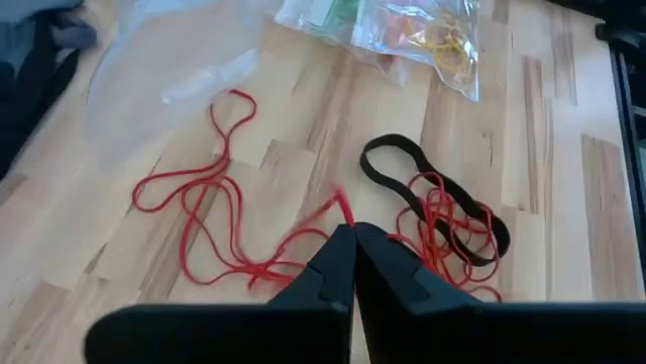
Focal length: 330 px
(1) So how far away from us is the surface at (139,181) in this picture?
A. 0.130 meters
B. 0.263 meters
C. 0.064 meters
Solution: B.
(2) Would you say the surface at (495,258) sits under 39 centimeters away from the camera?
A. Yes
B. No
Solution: A.
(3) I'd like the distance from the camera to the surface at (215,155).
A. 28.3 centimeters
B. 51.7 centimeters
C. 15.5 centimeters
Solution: A.
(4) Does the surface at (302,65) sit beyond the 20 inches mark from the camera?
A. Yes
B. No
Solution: B.
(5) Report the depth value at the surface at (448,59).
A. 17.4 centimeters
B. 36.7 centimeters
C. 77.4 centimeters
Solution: B.
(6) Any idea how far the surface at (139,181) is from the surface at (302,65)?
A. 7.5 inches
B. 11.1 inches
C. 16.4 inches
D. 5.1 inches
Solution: A.
